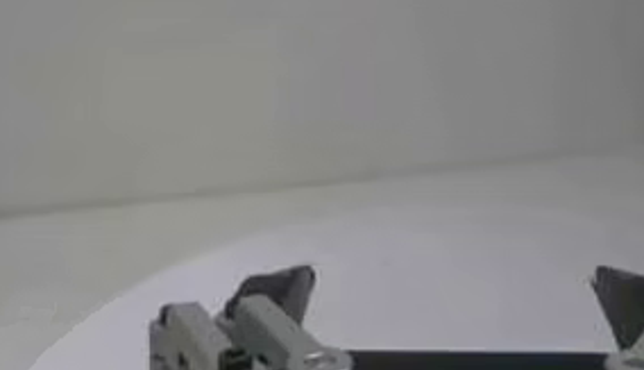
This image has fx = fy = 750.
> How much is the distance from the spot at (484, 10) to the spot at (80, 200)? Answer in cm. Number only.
36.8
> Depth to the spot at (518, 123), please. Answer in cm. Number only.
62.5
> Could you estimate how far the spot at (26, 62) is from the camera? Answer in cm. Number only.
62.0
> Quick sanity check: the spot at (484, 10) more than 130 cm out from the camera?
no
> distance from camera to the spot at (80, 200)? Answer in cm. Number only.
65.6
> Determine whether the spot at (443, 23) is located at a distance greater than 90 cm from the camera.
no
